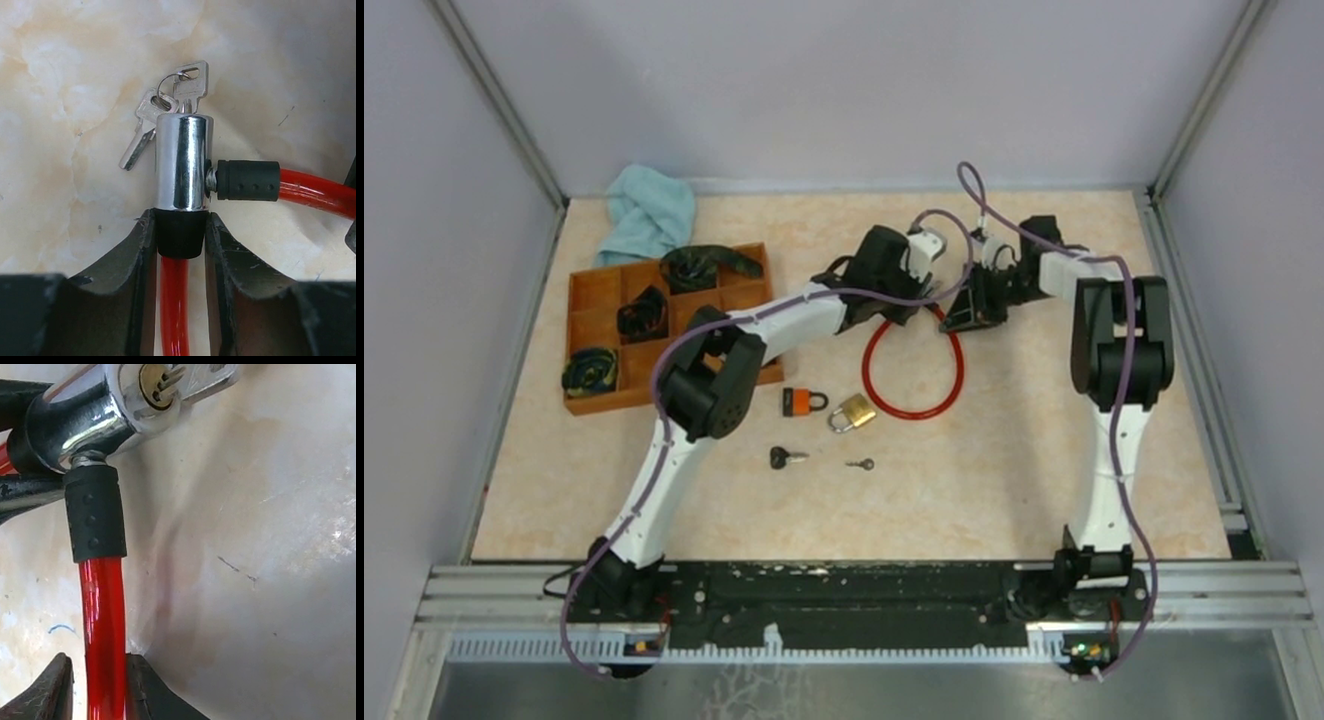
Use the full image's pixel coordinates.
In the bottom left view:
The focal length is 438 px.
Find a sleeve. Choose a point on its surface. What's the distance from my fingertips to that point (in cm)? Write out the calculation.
Where the fingertips would meet: pixel (102, 662), depth: about 14.9 cm
Sleeve: pixel (95, 513), depth: about 11.9 cm
Forward = object depth - fingertip depth = 11.9 - 14.9 = -3.0 cm
Right of the fingertips: about -0.1 cm
Down from the fingertips: about -4.5 cm
Distance = sqrt(forward^2 + right^2 + down^2) = sqrt((-3.0)^2 + (-0.1)^2 + (-4.5)^2) = 5.4 cm
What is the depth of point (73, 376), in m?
0.116
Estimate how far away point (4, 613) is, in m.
0.211
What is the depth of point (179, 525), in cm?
12.7
